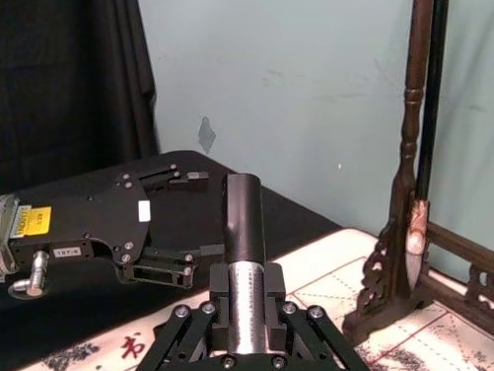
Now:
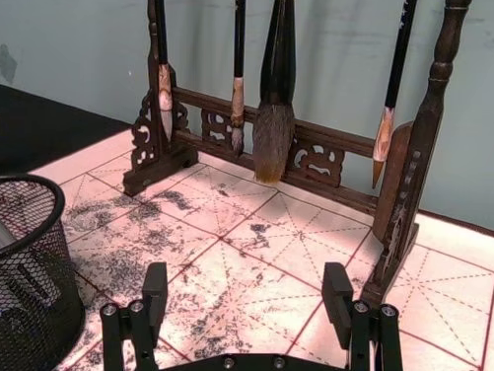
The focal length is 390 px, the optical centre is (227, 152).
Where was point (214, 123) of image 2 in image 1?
[492, 288]
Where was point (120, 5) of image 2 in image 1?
[339, 93]
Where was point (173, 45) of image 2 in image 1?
hidden
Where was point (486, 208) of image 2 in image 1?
out of view
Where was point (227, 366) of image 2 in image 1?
on the gripper
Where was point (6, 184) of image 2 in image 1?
out of view
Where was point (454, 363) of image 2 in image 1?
out of view
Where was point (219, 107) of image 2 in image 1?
out of view
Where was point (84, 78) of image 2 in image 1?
[283, 162]
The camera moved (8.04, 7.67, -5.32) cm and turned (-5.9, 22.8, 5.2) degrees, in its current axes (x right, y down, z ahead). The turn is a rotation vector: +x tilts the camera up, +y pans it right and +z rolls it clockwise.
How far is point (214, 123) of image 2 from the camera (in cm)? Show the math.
Same point in image 1: (492, 288)
Lens distortion: small
Without the rotation = (492, 288) rotated by (5.9, -22.8, -5.2) degrees = (309, 213)
Parallax in x = 309 - 214 = 95 px
Pixels from centre = 309 - 227 = 82 px
Depth = (focal length * move right - pixels from centre * move ahead) / parallax = (390 * 8.04 - 82 * (-5.32)) / 95 = (3135.6 - (-436.24)) / 95 = 3571.84 / 95 = 37.6 cm
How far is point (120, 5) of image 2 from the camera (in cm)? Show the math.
Same point in image 1: (339, 93)
Lens distortion: small
Without the rotation = (339, 93) rotated by (5.9, -22.8, -5.2) degrees = (174, 50)
Parallax in x = 174 - 120 = 54 px
Pixels from centre = 174 - 227 = -53 px
Depth = (focal length * move right - pixels from centre * move ahead) / parallax = (390 * 8.04 - (-53) * (-5.32)) / 54 = (3135.6 - 281.96) / 54 = 2853.64 / 54 = 52.8 cm
